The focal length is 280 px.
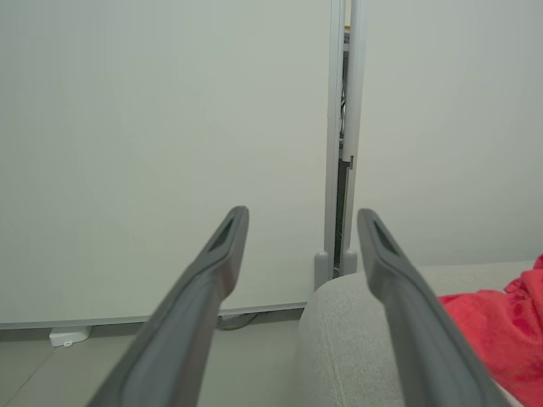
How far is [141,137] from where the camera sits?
0.634 metres

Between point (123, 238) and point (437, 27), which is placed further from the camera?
point (123, 238)

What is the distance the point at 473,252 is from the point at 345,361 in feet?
2.240

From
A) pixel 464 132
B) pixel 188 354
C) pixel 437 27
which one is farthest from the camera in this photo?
pixel 464 132

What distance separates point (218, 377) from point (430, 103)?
832mm

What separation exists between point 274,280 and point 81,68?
648 mm

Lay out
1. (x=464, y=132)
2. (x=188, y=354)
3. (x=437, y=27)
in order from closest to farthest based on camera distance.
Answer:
(x=188, y=354), (x=437, y=27), (x=464, y=132)

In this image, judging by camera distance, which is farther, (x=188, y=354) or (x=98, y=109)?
(x=98, y=109)

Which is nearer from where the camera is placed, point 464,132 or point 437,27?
point 437,27

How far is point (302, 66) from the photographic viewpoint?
23.13 inches

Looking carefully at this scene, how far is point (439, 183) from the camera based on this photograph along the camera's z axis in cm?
67.9

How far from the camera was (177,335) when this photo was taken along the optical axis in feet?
0.212

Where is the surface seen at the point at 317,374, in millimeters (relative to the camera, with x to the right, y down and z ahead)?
(55, 206, 326)

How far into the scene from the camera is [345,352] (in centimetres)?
31.7

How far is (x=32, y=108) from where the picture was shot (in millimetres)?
609

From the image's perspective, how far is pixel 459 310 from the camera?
8.60 inches

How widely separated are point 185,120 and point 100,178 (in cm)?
23.7

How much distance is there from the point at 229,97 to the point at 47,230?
1.749ft

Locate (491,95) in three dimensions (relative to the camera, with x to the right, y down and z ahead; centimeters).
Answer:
(53.3, -26.5, 60.0)

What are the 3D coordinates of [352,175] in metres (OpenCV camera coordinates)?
(0.199, -0.069, 0.669)

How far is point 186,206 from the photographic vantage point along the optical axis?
689mm

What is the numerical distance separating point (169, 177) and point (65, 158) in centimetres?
22.0

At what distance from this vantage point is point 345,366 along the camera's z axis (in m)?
0.302
